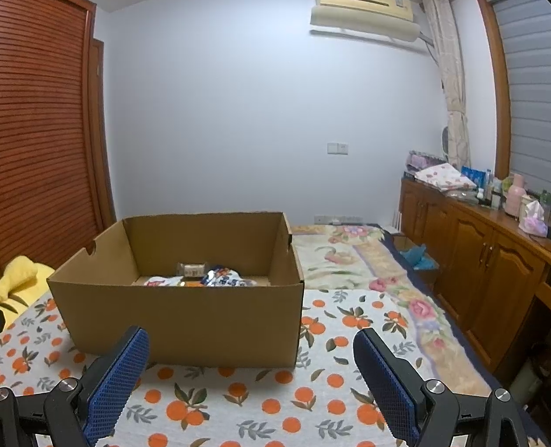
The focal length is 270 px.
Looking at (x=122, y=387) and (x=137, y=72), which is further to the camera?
(x=137, y=72)

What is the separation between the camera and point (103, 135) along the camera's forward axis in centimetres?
189.1

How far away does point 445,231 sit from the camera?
1.507 m

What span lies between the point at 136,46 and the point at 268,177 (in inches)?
65.02

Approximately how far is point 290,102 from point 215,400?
81.19 inches

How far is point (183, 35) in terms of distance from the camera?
1721 mm

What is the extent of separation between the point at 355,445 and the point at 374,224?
7.386 ft

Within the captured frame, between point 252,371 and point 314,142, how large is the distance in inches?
77.97

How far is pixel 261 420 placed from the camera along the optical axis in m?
0.220

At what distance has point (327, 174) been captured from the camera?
213.9cm

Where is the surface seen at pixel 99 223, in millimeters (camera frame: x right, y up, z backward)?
(-908, 22, -1193)

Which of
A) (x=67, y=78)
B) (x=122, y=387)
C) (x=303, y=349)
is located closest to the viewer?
(x=122, y=387)

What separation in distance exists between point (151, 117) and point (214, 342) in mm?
2167

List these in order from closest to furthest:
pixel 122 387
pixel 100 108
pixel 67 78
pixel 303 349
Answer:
pixel 122 387 < pixel 303 349 < pixel 67 78 < pixel 100 108

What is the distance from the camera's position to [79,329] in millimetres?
259

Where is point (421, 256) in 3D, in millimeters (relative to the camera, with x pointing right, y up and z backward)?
(1032, -207, -1702)

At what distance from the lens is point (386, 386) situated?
0.242 feet

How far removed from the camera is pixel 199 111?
1.949 metres

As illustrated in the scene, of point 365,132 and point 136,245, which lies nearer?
point 136,245

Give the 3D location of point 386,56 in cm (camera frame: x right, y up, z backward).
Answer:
(95.1, 141.7, -180.9)

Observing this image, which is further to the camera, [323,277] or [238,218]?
[323,277]

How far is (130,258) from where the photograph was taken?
0.461 metres

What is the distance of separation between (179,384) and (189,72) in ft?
7.163
